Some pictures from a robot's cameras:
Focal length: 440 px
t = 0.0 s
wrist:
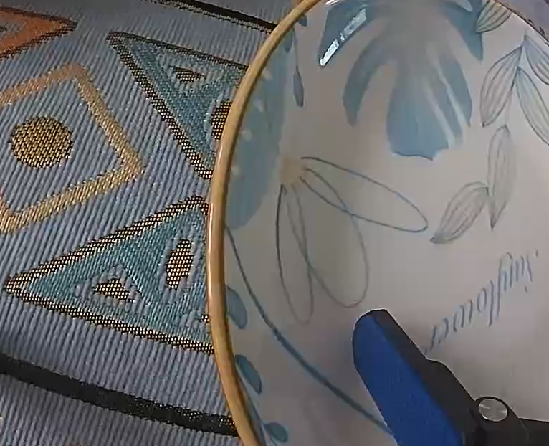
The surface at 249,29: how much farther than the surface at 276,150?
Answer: 2.9 centimeters
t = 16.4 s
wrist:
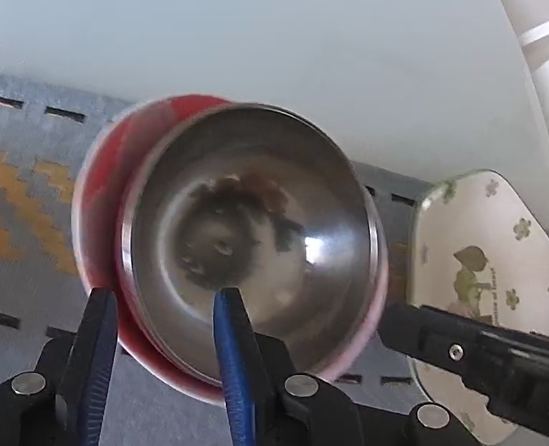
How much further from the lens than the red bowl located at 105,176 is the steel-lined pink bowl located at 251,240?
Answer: 5.3 centimeters
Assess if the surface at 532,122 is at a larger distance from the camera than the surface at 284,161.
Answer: yes
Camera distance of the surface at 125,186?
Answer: 15.8 centimeters
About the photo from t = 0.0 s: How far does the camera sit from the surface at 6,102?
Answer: 11.0 centimeters
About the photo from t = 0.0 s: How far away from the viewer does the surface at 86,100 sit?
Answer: 11.9 centimeters
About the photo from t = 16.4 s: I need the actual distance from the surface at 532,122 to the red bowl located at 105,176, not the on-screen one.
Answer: 47.3 centimeters
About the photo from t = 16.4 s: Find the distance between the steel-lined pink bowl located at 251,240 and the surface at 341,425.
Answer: 13.9 centimeters
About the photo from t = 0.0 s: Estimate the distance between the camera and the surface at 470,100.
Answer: 15.8 centimeters
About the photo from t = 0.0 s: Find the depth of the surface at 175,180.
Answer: 12.2 centimeters
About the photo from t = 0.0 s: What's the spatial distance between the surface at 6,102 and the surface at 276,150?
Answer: 8.2 centimeters
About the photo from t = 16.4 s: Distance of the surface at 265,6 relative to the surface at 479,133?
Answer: 22.7 centimeters
